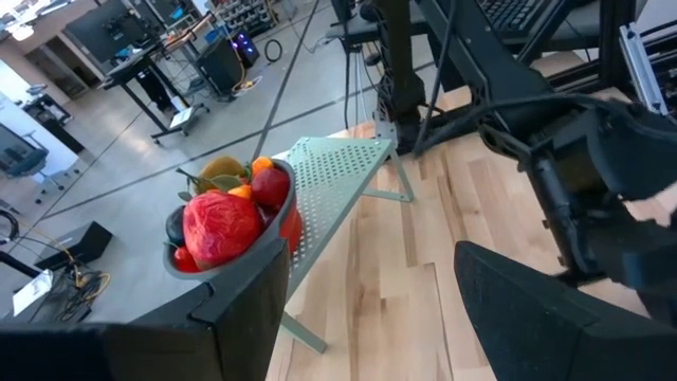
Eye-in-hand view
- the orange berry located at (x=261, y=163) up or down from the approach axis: Down
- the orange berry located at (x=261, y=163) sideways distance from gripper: Left 4.8 inches
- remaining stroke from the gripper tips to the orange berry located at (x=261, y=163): 14.2 inches
